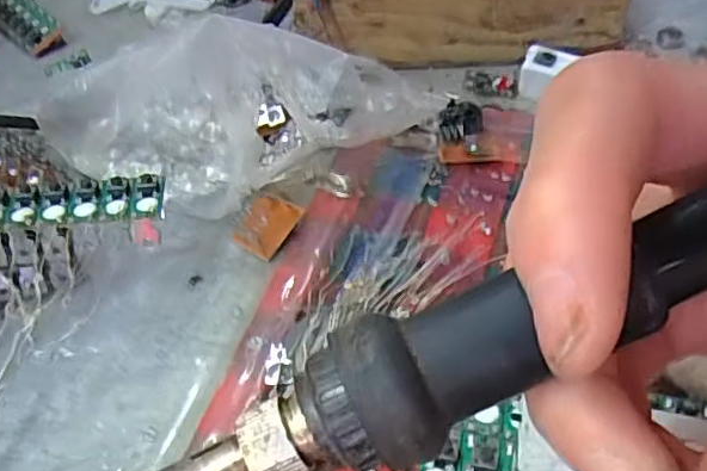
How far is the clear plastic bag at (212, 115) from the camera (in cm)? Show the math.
Edges: (35, 113), (438, 100)
Actual size ≈ 15.2 cm
Apparent size = sqrt((438 - 35)^2 + (113 - 100)^2) = 403 px
Focal length ≈ 710 px
Depth = focal length * actual size / apparent size = 710 * 15.2 / 403 = 26.8 cm
